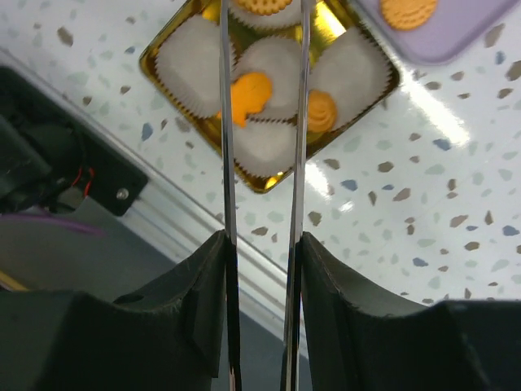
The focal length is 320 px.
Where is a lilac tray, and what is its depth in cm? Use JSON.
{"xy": [458, 22], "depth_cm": 28.4}
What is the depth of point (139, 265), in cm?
43.4
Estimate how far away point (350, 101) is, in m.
0.301
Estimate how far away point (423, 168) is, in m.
0.343
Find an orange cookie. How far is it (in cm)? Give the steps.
Location: (402, 14)
Opposite edges: (383, 15), (431, 15)
Span in pixels = 431 - 383 = 48 px
True span ≈ 4.1 cm
Depth = focal length × true span / span in pixels = 320 × 4.1 / 48 = 27.3 cm
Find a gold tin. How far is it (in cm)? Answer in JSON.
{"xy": [334, 16], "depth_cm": 27.3}
